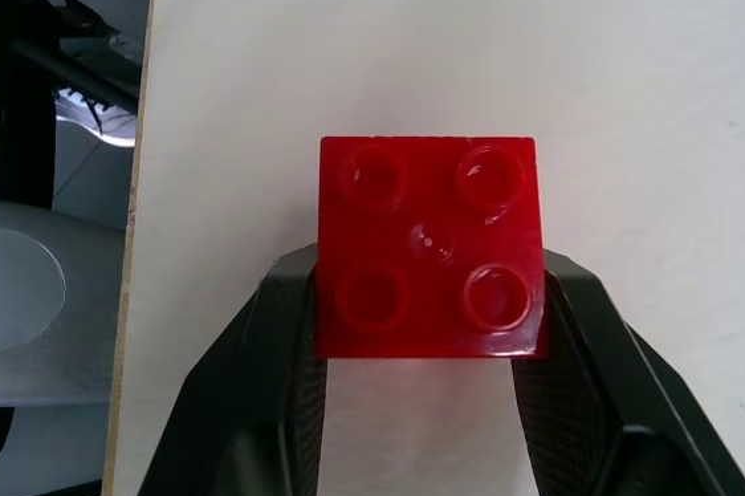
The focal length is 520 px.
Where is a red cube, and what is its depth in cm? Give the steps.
Pixel: (427, 248)
Endpoints: (318, 247), (542, 247)
Span in the image = 542 - 318 = 224 px
Physical span ≈ 3.2 cm
Distance from the camera = focal length * physical span / span in the image = 520 * 3.2 / 224 = 7.4 cm
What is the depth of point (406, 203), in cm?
7.6
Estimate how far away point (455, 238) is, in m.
0.075
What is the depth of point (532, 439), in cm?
8.3
